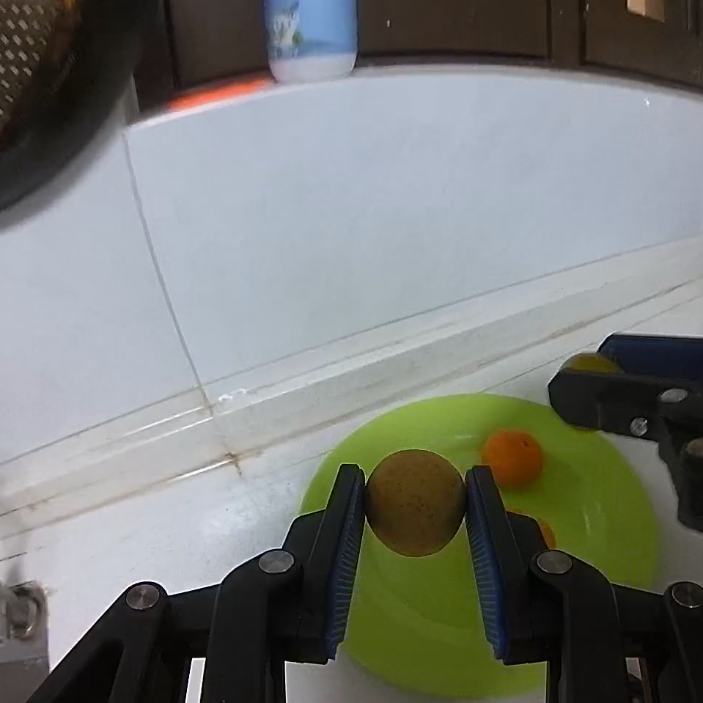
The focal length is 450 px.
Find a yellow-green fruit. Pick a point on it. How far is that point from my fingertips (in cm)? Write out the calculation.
Where the fingertips would meet: at (413, 479), depth ≈ 13.1 cm
Yellow-green fruit: at (413, 489), depth ≈ 10.8 cm
Ahead = object depth - fingertip depth = 10.8 - 13.1 = -2.3 cm
Right of the fingertips ≈ 0.0 cm
Down from the fingertips ≈ -0.4 cm
Total distance = sqrt(ahead^2 + right^2 + down^2) = sqrt((-2.3)^2 + 0.0^2 + (-0.4)^2) = 2.3 cm
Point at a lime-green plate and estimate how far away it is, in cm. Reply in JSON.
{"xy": [417, 631], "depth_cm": 20.7}
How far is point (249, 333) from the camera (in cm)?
29.7
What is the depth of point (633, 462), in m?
0.30
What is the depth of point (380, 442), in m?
0.31
